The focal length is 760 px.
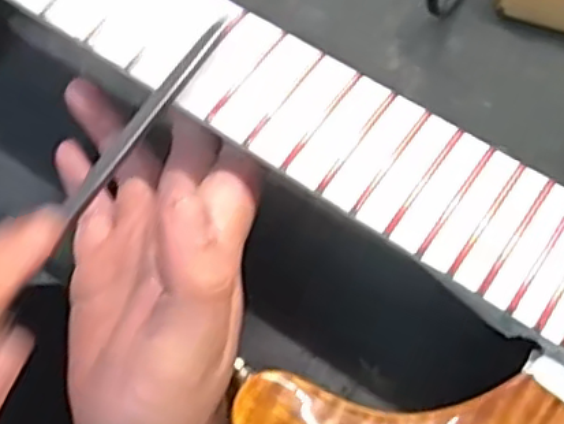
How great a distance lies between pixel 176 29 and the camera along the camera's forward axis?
32.3 centimetres

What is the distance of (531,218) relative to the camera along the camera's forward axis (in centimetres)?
34.8

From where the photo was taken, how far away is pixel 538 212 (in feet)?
1.145

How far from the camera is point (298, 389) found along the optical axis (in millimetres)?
273

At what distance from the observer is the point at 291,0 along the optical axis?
421 mm

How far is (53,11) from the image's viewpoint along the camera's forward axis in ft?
1.091

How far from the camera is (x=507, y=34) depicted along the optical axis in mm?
400
